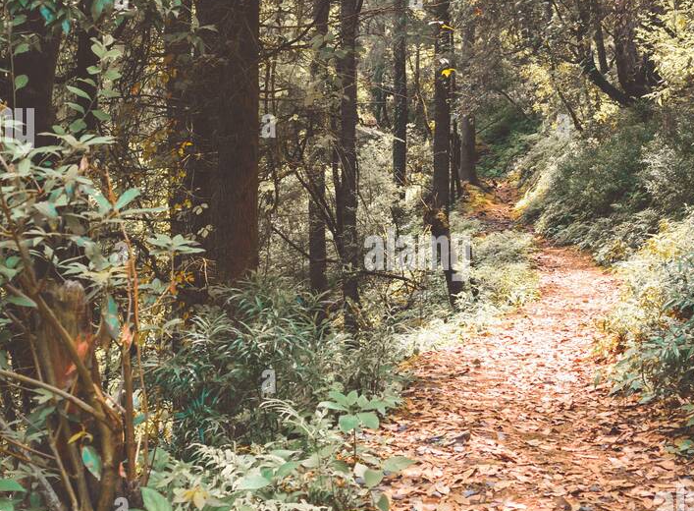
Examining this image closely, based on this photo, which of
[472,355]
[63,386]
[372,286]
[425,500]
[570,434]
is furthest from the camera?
[372,286]

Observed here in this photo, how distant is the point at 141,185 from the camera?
7.04 meters

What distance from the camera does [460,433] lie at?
659cm

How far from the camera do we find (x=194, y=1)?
7019 millimetres

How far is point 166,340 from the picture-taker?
688 cm

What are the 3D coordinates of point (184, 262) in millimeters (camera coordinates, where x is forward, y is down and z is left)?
(7099, 81, 1501)

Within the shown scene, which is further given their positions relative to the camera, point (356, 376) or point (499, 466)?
point (356, 376)

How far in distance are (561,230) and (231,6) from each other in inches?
609

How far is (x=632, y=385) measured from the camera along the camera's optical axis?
7.07 m

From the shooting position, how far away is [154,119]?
7.86 m

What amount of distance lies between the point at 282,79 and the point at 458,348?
169 inches

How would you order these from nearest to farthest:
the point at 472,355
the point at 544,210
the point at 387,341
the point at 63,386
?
the point at 63,386, the point at 387,341, the point at 472,355, the point at 544,210

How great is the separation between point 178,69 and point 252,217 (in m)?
1.50

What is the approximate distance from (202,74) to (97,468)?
198 inches

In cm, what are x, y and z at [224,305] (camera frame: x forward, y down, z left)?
(698, 47, 112)

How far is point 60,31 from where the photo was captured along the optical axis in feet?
18.1

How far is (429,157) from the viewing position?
2345 centimetres

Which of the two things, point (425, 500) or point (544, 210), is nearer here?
point (425, 500)

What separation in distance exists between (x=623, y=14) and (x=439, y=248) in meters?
7.62

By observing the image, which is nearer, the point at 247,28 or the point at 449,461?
the point at 449,461

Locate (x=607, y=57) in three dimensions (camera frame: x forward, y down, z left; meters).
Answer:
(24.37, -6.56, -8.67)

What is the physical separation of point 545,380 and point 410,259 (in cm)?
768

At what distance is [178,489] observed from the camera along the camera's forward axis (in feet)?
10.8
